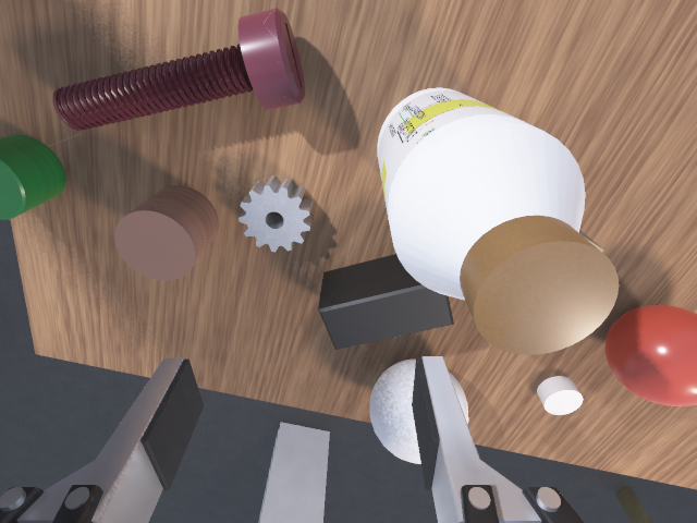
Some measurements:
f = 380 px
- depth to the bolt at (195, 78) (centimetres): 16
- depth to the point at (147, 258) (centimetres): 20
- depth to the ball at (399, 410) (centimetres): 23
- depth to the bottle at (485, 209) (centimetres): 9
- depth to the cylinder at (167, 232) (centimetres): 19
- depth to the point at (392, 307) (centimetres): 21
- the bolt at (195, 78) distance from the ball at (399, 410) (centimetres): 21
